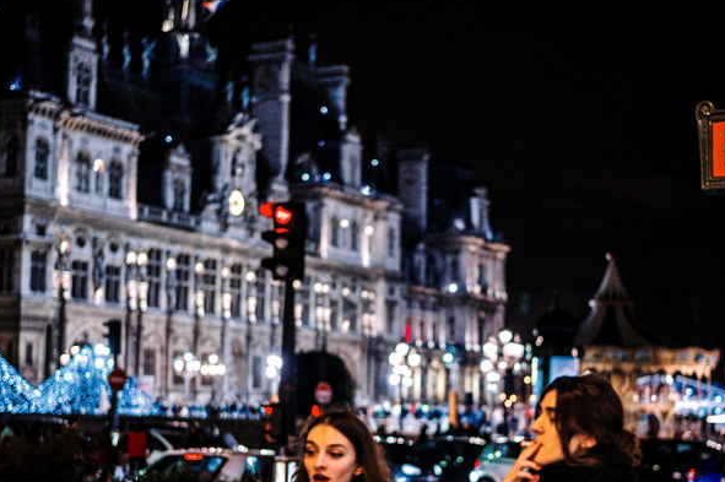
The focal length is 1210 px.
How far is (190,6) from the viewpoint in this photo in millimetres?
72424

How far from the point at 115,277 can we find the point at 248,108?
18.8 metres

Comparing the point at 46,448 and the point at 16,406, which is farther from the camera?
the point at 16,406

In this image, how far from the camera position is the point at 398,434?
4108cm

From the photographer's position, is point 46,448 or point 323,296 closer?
point 46,448

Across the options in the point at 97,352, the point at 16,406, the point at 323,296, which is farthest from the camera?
the point at 323,296

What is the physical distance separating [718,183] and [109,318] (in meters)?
53.7

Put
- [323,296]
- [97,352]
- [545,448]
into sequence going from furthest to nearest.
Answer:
[323,296] → [97,352] → [545,448]

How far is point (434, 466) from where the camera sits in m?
33.7

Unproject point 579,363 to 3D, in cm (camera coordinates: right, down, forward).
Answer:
(660, 373, 3669)

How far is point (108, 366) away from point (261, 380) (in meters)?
24.6

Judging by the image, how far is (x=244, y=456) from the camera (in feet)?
67.8

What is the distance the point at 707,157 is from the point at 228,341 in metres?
60.9

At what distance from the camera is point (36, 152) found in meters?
55.7

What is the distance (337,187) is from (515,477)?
74.7 metres

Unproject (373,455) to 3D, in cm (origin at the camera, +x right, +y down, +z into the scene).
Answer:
(4, 82, 458)

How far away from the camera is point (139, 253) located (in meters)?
62.3

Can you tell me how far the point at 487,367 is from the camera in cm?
5987

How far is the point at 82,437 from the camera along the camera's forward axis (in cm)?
1427

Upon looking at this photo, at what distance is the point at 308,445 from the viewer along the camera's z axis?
15.0 ft

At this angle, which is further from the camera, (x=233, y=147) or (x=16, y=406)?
(x=233, y=147)

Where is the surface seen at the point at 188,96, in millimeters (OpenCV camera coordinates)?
(-10350, -8579, 72215)

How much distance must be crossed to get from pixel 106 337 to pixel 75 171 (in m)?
8.40
